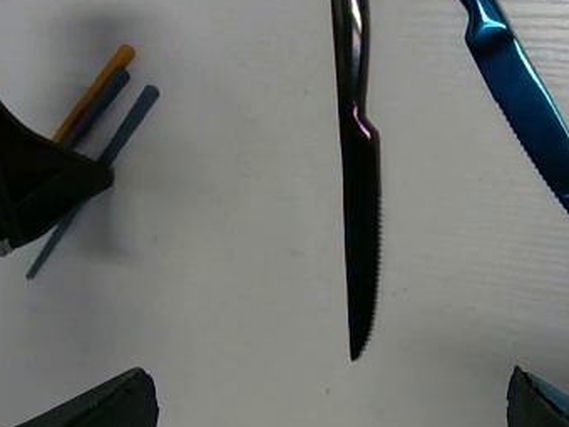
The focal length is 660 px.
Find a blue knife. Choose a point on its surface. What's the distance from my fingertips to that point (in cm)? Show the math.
Where the fingertips would meet: at (330, 384), depth ~ 14.9 cm
Blue knife: at (512, 79), depth ~ 27.7 cm
Forward = object depth - fingertip depth = 27.7 - 14.9 = 12.8 cm
Right of the fingertips ~ 7.2 cm
Down from the fingertips ~ -11.5 cm
Total distance = sqrt(forward**2 + right**2 + down**2) = sqrt(12.8**2 + 7.2**2 + (-11.5)**2) = 18.7 cm
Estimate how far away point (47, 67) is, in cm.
41.5
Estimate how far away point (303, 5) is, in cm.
31.8
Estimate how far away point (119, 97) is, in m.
0.39
